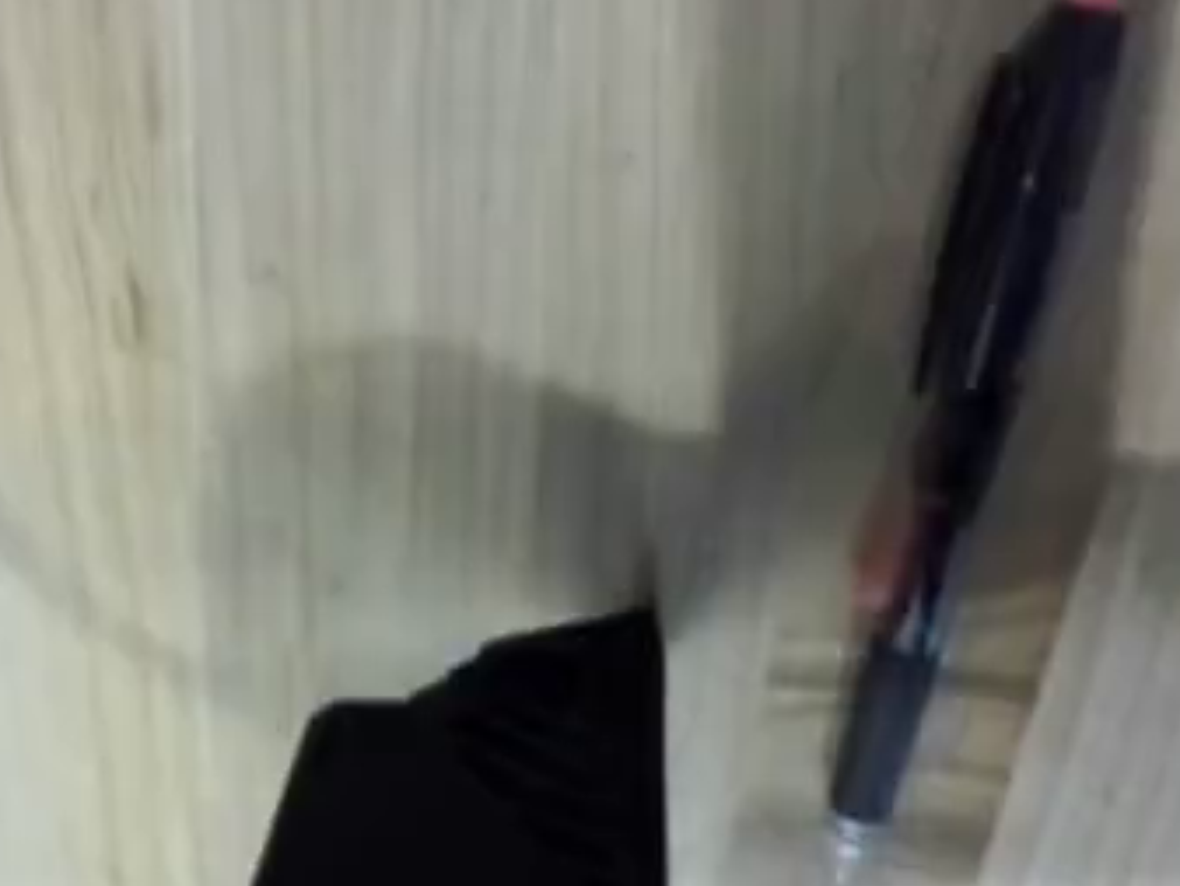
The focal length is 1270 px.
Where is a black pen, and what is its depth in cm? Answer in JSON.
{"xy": [971, 439], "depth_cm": 18.7}
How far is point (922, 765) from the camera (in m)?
0.22
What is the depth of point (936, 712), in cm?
21.5
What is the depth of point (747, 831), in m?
0.23
